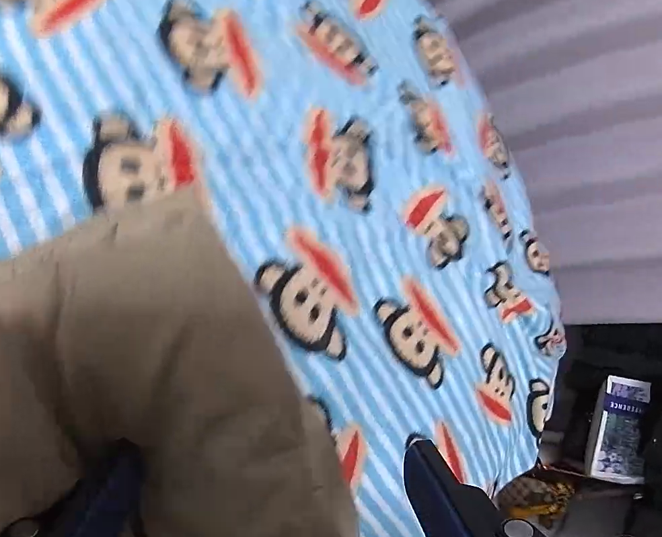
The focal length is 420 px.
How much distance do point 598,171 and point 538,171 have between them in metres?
0.140

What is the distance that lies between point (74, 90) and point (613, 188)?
0.896m

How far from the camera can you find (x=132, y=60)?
0.207 metres

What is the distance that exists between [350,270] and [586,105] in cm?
71.7

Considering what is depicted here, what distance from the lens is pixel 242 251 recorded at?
24.0cm

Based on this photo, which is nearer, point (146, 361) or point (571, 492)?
point (146, 361)

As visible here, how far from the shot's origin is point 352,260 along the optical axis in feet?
0.986

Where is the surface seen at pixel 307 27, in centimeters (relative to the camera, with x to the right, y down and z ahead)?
(-1.2, -19.9, 30.0)

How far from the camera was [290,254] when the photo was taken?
263mm

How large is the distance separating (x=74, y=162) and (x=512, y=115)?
0.855 m

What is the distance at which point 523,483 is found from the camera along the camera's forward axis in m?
0.796

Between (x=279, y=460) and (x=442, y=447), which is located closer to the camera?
(x=279, y=460)

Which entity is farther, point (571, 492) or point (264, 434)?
point (571, 492)

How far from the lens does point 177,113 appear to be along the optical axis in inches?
8.76

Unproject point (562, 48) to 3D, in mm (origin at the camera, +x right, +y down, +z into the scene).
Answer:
(471, -454, 652)

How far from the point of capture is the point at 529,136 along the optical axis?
2.601 feet

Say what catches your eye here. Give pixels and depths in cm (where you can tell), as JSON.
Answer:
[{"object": "blue striped monkey-print sheet", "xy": [108, 52], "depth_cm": 19.8}, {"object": "tan padded garment", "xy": [108, 374]}, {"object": "small blue-and-white box", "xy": [619, 428], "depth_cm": 67.7}]

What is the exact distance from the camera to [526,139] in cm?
80.0
